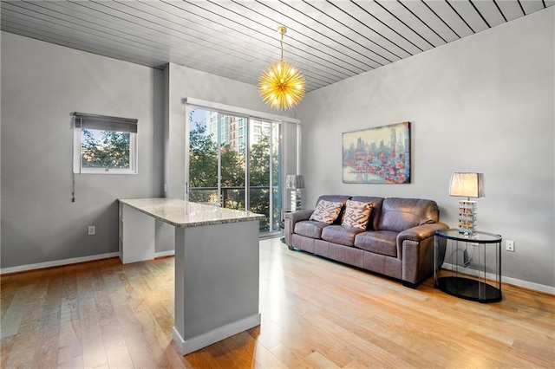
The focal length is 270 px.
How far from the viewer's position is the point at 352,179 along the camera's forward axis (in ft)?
14.7

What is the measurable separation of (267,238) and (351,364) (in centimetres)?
342

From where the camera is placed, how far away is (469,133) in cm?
325

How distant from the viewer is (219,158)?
4.55m

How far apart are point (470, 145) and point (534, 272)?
58.1 inches

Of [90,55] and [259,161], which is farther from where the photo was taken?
[259,161]

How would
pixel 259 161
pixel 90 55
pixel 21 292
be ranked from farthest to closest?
pixel 259 161 → pixel 90 55 → pixel 21 292

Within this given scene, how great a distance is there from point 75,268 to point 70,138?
1.66 metres

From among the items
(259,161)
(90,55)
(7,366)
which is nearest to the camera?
(7,366)

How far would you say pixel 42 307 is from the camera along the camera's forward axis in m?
2.38

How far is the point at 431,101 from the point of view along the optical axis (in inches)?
141

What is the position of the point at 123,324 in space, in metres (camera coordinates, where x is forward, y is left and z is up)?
(2.13, 1.20, -1.09)

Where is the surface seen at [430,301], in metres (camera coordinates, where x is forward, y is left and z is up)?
(2.54, -1.42, -1.09)

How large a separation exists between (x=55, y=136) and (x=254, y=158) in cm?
285

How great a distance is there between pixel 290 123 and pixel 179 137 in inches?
88.4

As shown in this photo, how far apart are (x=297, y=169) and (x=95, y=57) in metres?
3.65

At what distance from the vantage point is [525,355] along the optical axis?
1761mm

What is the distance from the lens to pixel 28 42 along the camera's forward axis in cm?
327

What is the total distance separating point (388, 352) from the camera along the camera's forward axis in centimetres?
179

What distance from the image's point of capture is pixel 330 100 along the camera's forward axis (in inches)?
193

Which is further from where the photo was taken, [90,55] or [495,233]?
[90,55]

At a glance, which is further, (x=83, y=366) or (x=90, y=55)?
(x=90, y=55)

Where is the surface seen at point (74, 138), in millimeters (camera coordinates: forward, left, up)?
(3572, 2651, 605)
